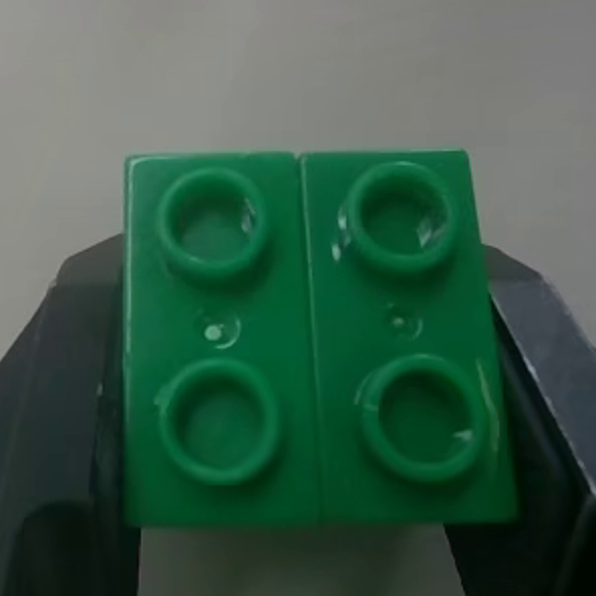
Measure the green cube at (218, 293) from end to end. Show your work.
Physical size: about 3.3 cm
Edge pixels: (217, 156), (222, 524)
Size in the image = sqrt((222 - 217)^2 + (524 - 156)^2) = 368 px
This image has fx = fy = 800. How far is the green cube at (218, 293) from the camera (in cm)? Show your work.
Distance = focal length * physical size / size in the image = 800 * 3.3 / 368 = 7.2 cm
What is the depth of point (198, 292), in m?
0.072
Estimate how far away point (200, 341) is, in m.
0.071
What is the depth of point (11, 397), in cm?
6.7
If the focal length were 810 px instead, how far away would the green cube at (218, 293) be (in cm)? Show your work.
Distance = focal length * physical size / size in the image = 810 * 3.3 / 368 = 7.3 cm
